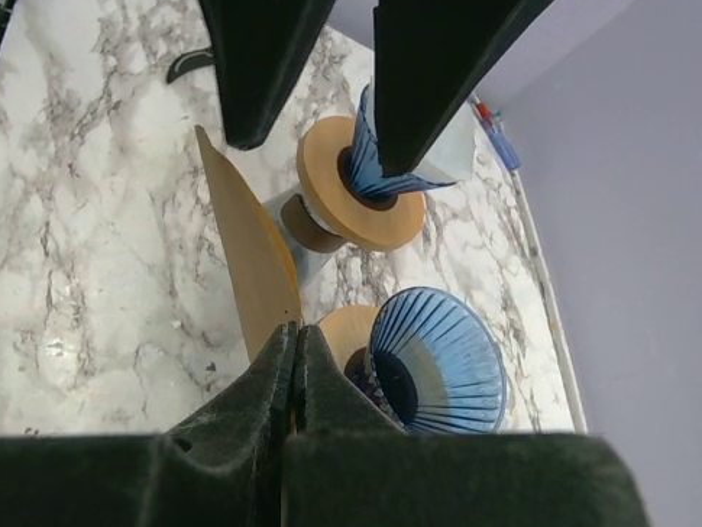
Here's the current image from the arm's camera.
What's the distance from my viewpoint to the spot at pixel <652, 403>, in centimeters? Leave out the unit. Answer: 70.0
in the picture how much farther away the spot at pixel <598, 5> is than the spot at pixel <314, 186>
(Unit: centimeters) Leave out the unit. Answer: 45.1
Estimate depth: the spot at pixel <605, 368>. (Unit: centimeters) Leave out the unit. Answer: 76.0
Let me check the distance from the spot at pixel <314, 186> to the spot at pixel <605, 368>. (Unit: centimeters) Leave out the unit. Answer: 53.8
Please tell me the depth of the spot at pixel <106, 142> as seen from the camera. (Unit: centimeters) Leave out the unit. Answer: 49.0
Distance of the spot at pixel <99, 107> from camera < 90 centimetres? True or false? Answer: true
